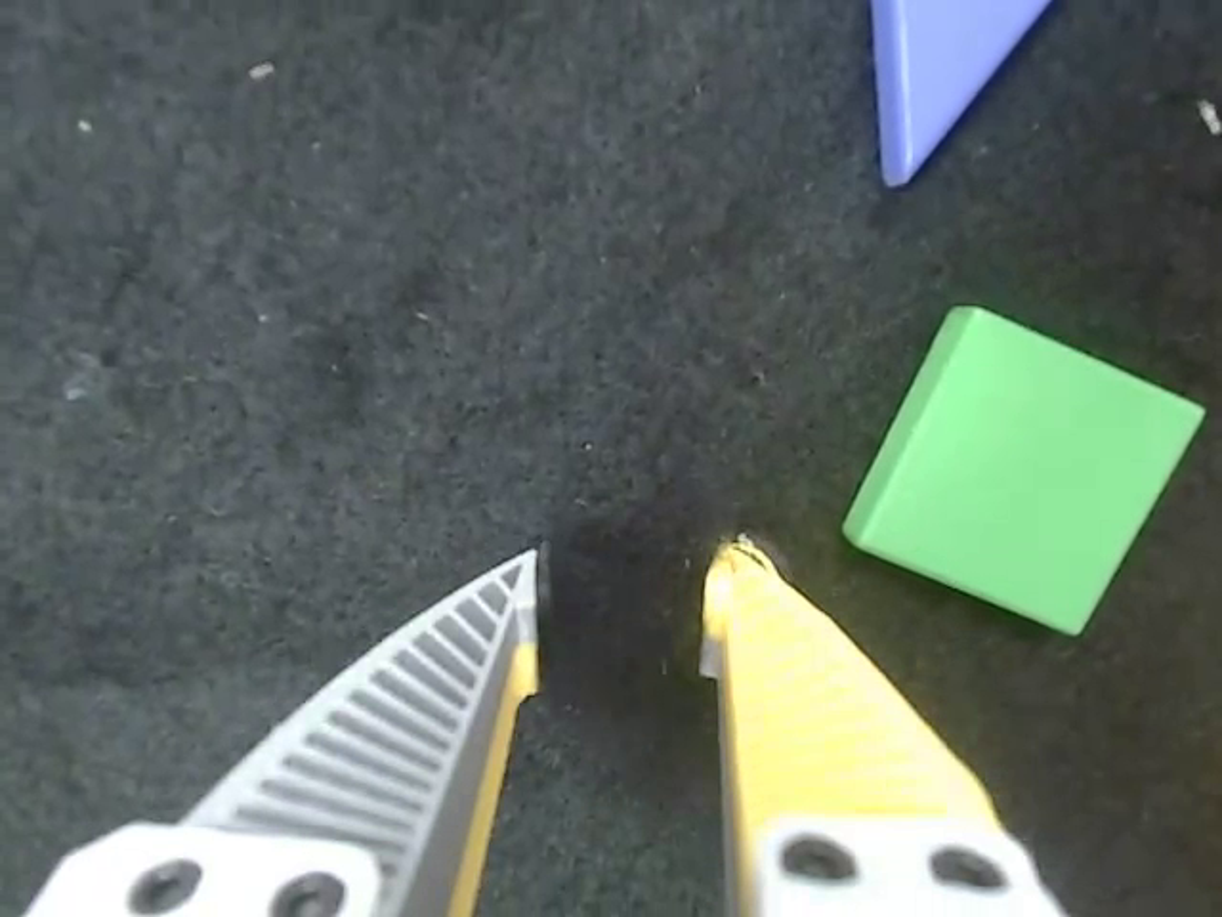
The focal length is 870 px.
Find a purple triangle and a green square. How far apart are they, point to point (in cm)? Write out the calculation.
Purple triangle: pixel (946, 65), depth ~ 11.9 cm
Green square: pixel (1022, 469), depth ~ 12.8 cm
Gap in the image plane ~ 5.7 cm
Depth gap = 12.8 - 11.9 = 0.9 cm
Distance = sqrt(gap in the image plane**2 + depth gap**2) = sqrt(5.7**2 + 0.9**2) = 5.8 cm
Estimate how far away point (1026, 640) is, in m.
0.142
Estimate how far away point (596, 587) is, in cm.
14.3
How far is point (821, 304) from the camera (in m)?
0.132
